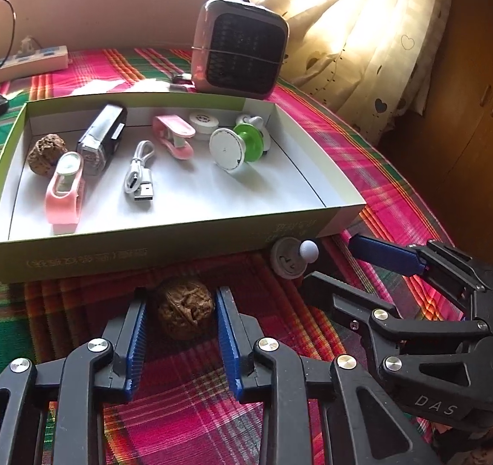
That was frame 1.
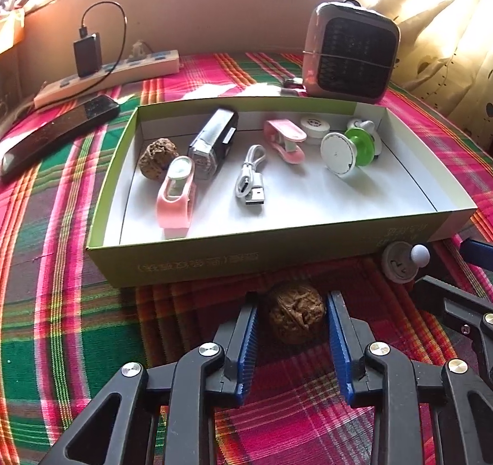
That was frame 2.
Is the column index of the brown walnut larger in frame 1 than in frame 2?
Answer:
no
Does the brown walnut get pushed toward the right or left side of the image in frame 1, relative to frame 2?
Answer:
left
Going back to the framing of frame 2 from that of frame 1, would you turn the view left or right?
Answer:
left
